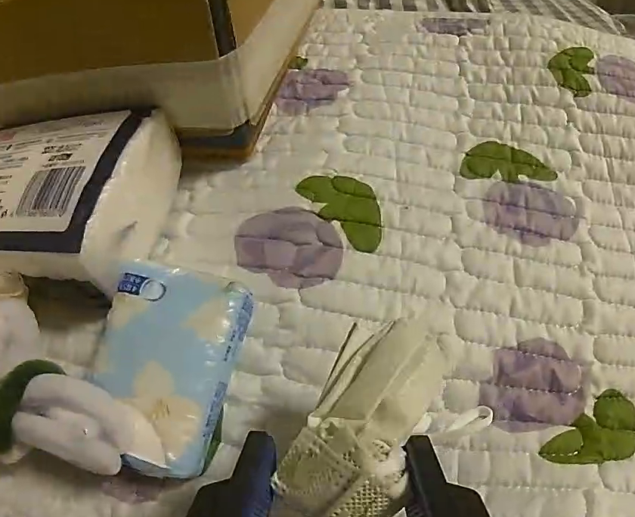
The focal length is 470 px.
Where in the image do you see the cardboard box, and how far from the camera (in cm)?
(128,0), 14.3 cm

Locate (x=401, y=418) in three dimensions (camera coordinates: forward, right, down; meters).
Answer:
(0.106, 0.020, 0.038)

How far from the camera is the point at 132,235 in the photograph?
0.176 metres

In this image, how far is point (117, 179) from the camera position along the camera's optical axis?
165mm

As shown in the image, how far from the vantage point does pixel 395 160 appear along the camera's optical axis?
22.1 cm

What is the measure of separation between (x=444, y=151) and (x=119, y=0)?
162mm

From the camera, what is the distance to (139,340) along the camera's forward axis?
15.3 centimetres

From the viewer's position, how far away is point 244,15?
6.58 inches

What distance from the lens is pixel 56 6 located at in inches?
5.66

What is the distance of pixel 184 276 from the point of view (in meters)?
0.166

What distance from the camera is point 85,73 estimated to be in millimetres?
175

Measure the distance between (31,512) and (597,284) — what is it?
0.841 feet

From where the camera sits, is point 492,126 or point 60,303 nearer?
point 60,303

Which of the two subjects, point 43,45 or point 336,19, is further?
point 336,19

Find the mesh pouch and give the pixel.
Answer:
(370, 424)

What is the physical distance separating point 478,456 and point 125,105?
204mm

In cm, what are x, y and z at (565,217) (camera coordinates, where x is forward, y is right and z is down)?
(19.7, 11.5, -2.2)

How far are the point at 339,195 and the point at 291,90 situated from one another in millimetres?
88

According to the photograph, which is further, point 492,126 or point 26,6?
point 492,126
